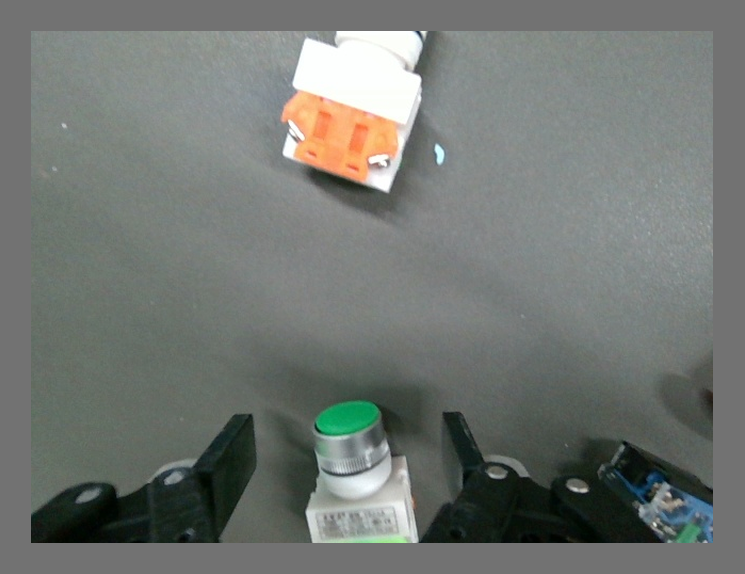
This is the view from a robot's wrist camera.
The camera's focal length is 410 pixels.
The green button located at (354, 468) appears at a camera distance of six inches.
